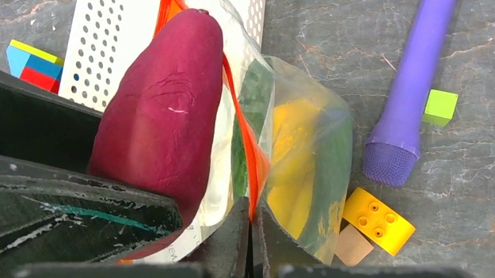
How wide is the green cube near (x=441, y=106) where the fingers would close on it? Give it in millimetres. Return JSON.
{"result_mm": 25}

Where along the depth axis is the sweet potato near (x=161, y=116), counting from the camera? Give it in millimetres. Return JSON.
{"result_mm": 118}

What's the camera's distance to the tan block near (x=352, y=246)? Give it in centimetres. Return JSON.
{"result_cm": 31.1}

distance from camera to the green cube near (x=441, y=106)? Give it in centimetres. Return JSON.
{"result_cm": 31.4}

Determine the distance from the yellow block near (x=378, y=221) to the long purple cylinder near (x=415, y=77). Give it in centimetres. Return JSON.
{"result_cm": 13.8}

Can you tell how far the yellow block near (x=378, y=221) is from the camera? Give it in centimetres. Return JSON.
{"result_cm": 30.0}

